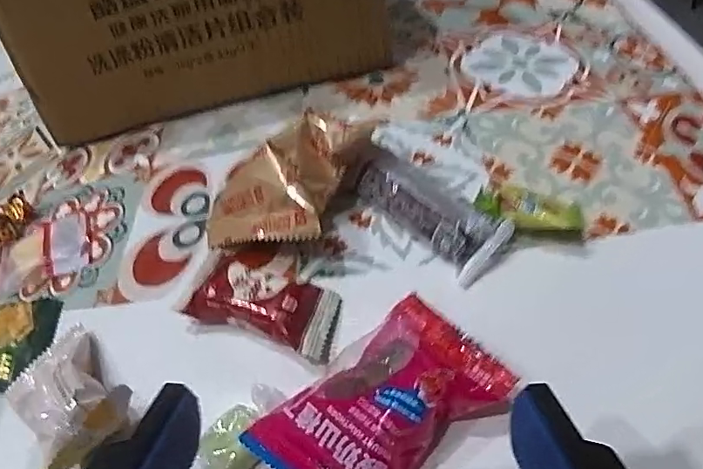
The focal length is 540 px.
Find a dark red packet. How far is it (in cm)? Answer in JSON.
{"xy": [261, 299], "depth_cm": 20.1}
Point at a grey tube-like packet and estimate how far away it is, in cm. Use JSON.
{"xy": [427, 203], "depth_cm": 22.4}
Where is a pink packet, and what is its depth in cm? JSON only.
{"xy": [392, 412], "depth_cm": 15.3}
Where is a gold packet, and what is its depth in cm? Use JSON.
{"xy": [274, 194], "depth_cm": 22.2}
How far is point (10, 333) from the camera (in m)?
0.222
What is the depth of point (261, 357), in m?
0.207
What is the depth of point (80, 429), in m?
0.171
